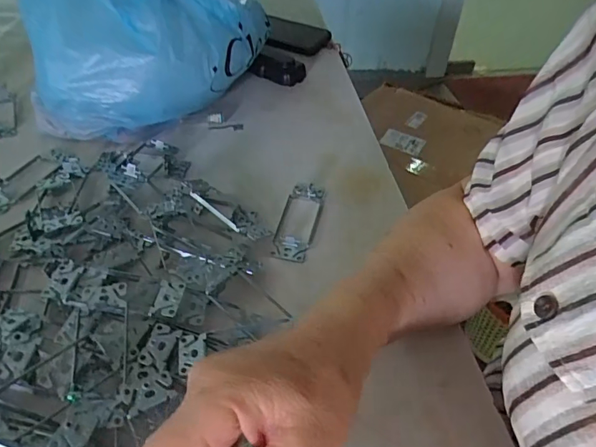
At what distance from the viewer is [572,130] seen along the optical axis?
277 mm

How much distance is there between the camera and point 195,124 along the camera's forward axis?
0.575 metres

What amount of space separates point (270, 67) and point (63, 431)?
52.8cm

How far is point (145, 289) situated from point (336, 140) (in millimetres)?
309

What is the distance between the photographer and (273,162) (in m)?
0.557

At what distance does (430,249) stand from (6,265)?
370 millimetres

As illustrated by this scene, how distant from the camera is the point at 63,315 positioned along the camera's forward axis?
14.65 inches

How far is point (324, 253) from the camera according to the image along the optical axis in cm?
44.3

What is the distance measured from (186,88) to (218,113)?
0.064 metres

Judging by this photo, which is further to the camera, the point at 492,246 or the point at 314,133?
the point at 314,133

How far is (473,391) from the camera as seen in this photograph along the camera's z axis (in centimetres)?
35.5

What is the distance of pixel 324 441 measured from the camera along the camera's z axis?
0.208 meters

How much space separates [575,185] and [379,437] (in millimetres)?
208

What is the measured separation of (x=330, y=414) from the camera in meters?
0.216

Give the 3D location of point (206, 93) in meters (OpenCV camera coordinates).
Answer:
(-0.110, -0.156, 0.555)

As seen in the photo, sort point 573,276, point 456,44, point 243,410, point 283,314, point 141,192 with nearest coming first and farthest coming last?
point 243,410 → point 573,276 → point 283,314 → point 141,192 → point 456,44

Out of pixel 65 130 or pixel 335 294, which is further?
pixel 65 130

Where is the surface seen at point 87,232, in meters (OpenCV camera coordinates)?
(-0.196, 0.008, 0.430)

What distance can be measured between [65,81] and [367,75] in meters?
1.805

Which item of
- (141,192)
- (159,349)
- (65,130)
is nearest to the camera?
(159,349)

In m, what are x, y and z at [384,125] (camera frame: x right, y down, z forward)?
(0.229, -0.262, 1.229)

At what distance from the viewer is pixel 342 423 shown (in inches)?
8.52

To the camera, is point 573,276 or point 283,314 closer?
point 573,276
